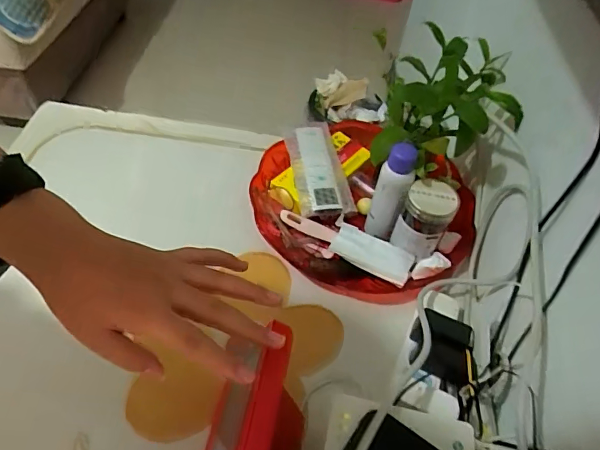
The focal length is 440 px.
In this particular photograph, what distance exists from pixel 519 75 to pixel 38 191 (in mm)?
556

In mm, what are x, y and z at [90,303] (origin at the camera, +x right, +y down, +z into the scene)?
(-141, 53, 300)

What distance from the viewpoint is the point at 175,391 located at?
521mm

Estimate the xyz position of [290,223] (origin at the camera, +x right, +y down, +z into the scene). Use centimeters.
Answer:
(-1.4, -0.3, 62.5)

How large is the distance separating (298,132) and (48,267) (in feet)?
1.623

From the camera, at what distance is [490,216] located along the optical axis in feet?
1.972

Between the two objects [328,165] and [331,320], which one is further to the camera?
[328,165]

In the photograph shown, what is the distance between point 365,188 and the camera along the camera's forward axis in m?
0.718

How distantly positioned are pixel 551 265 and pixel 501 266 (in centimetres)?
9.8

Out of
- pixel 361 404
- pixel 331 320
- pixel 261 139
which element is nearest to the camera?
pixel 361 404

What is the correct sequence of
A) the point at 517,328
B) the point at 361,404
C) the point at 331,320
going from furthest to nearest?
the point at 331,320 > the point at 517,328 > the point at 361,404

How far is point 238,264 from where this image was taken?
35.5 cm

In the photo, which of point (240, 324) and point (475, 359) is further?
point (475, 359)

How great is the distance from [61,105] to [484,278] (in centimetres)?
75.6

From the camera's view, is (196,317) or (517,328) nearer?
(196,317)

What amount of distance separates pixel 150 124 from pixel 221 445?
21.74 inches

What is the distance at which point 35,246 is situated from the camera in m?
0.301

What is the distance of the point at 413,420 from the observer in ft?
1.280

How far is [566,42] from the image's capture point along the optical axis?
1.462 feet

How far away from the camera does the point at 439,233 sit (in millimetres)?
576

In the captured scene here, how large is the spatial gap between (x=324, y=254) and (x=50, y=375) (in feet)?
1.209

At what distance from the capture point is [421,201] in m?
0.562

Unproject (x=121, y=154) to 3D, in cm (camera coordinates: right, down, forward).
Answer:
(-33.5, -13.3, 83.7)
